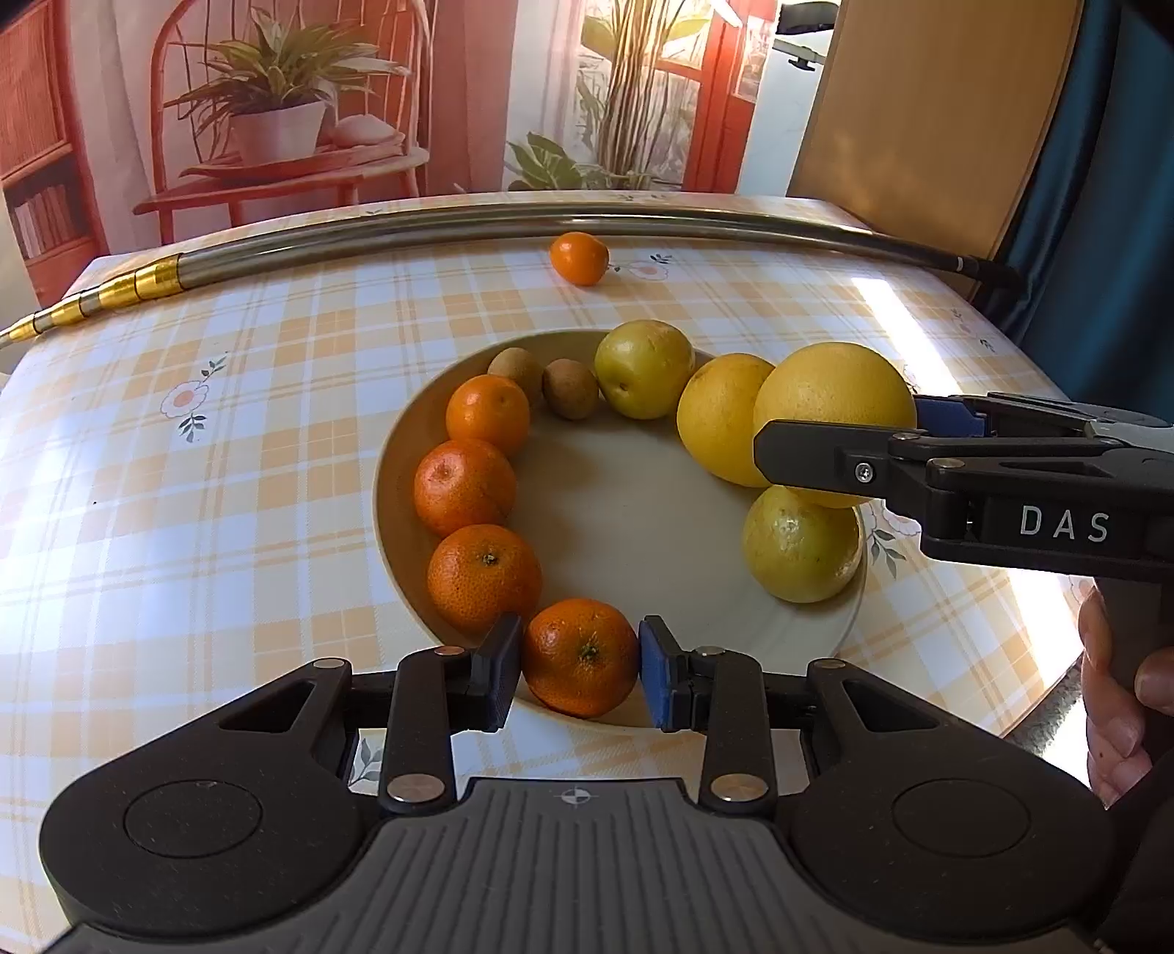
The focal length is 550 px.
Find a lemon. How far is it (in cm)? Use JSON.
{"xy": [715, 412], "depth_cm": 21.3}
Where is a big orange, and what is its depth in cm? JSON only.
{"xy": [580, 650], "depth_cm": 13.2}
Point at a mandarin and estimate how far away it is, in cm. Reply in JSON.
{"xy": [486, 409], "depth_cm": 20.9}
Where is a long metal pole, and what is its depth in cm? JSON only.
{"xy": [181, 273], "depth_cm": 30.3}
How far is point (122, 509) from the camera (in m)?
0.198
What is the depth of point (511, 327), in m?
0.311
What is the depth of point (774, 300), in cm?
37.8
